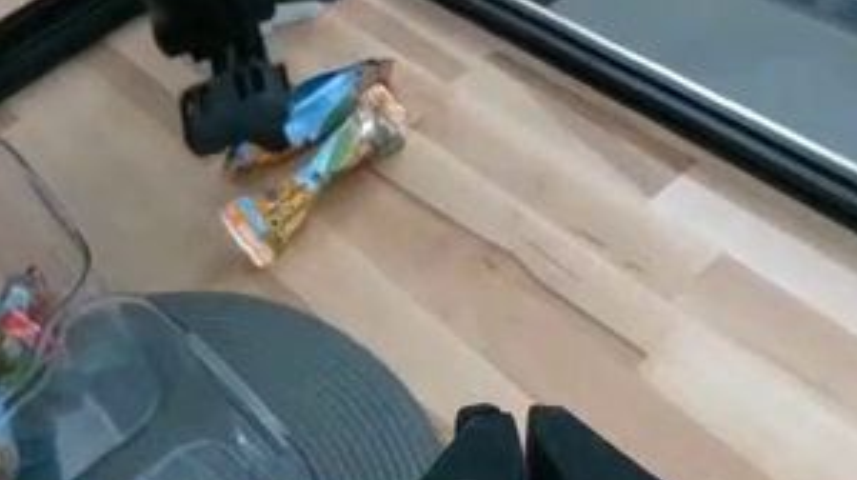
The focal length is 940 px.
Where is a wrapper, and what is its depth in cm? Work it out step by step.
Location: (267, 215)
Edges: (238, 244), (398, 106)
Apparent size = √((398 − 238)² + (244 − 106)²) = 211 px
Actual size ≈ 13.5 cm
Distance from the camera = focal length × actual size ÷ apparent size = 940 × 13.5 ÷ 211 = 60.1 cm
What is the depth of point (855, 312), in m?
0.453
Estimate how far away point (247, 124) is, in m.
0.479
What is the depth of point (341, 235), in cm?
55.5
